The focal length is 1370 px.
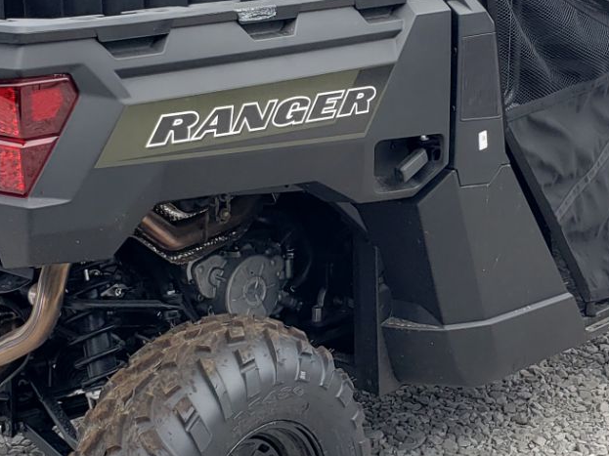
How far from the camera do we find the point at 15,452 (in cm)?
406

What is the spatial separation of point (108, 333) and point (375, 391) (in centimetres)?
68

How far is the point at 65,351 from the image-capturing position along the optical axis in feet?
11.0

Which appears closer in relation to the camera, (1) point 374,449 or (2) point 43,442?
(2) point 43,442

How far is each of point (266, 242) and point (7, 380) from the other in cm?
68

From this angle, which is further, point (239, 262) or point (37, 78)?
point (239, 262)

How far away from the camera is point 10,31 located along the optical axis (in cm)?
239

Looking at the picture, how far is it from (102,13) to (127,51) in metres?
1.36

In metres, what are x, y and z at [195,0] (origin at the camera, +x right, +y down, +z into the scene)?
(-0.29, -0.60, 3.58)

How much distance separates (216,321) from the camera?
2.95m

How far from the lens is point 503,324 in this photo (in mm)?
3419

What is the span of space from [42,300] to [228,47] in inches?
25.5

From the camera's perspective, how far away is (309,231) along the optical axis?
3491mm

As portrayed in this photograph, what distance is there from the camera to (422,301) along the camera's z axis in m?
3.32

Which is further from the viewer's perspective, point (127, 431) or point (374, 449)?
point (374, 449)

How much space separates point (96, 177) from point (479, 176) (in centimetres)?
108

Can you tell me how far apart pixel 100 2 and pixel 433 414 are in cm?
159

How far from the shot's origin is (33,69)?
2.41 metres

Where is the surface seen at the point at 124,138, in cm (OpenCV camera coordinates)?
(-33, -17, 254)

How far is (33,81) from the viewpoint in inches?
95.7

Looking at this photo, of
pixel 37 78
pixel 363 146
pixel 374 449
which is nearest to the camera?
pixel 37 78

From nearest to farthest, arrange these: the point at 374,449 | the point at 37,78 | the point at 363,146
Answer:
the point at 37,78 → the point at 363,146 → the point at 374,449

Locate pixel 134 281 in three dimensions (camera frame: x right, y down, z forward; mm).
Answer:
(-402, 125, 3293)
